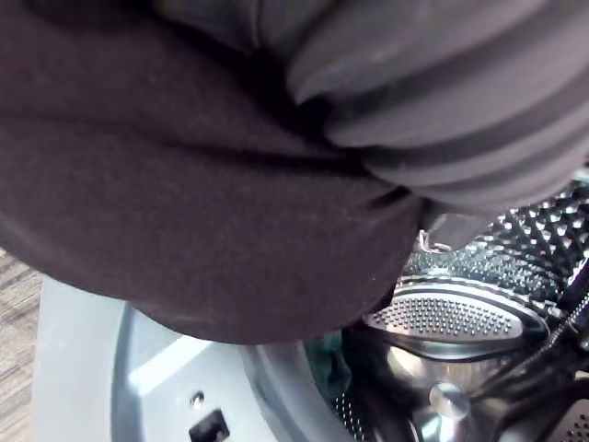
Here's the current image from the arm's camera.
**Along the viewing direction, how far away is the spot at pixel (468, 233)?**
It's about 8.4 cm away.

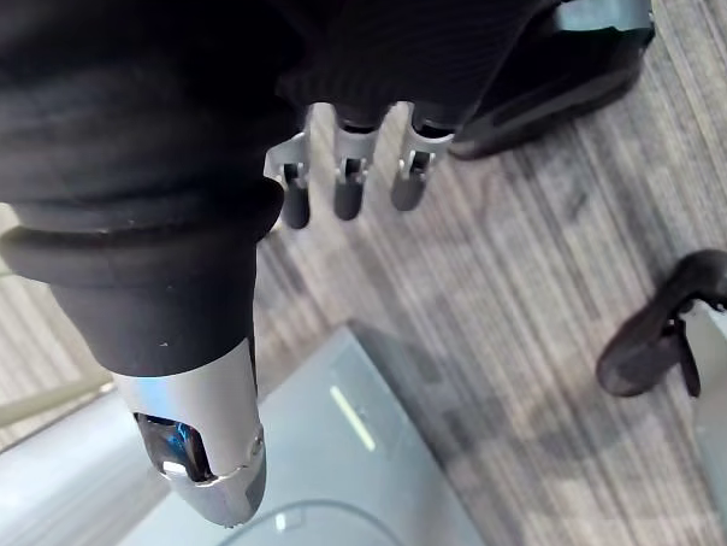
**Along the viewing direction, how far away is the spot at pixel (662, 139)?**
It's about 41.4 cm away.

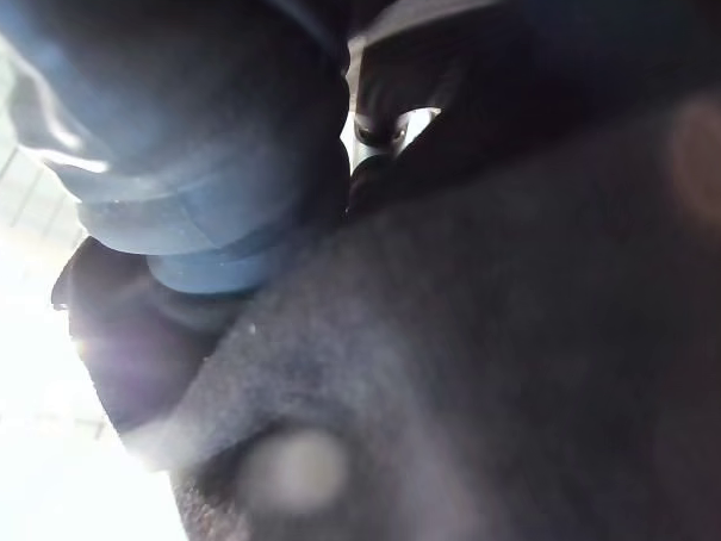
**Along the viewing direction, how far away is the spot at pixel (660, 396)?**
It's about 4.2 cm away.

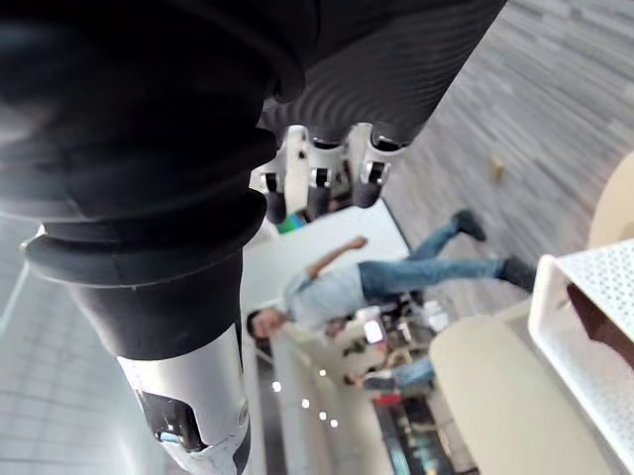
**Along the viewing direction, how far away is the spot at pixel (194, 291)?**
It's about 6.7 cm away.

